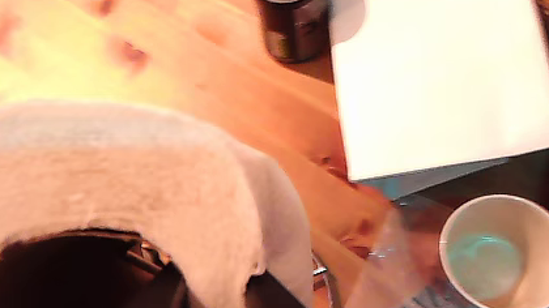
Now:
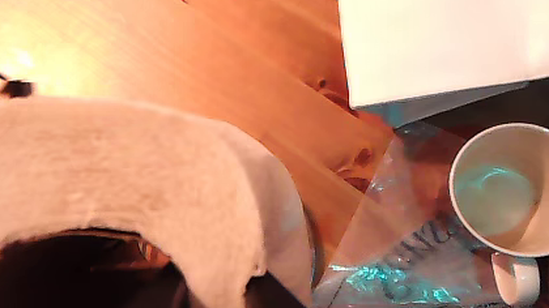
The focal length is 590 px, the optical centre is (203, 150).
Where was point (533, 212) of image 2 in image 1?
[522, 277]
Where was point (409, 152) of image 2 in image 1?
[406, 222]
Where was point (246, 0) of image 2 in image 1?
[255, 86]
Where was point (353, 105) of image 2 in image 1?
[353, 178]
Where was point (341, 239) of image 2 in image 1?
[346, 304]
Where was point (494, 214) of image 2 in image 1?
[486, 279]
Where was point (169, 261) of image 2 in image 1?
moved
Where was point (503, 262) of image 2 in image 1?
out of view
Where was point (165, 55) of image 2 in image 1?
hidden
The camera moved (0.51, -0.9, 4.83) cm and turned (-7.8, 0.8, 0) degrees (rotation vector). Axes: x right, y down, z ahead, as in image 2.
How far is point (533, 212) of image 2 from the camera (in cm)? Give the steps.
In image 1: (522, 277)
Lens distortion: small
Corrected for the turn = (522, 277) rotated by (7.8, -0.8, 0) degrees = (505, 194)
Parallax in x = 505 - 533 = -28 px
Pixels from centre = 505 - 203 = 302 px
Depth = (focal length · move right - pixels from centre · move ahead) / parallax = (590 · 0.51 - 302 · 4.83) / (-28) = (300.9 - 1458.66) / (-28) = -1157.76 / (-28) = 41.3 cm
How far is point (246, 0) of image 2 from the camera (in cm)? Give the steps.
In image 1: (255, 86)
Lens distortion: small
Corrected for the turn = (255, 86) rotated by (7.8, -0.8, 0) degrees = (248, 3)
Parallax in y = 3 - 0 = 3 px, too small to triangulate
Depth by eye ≈ 51.6 cm
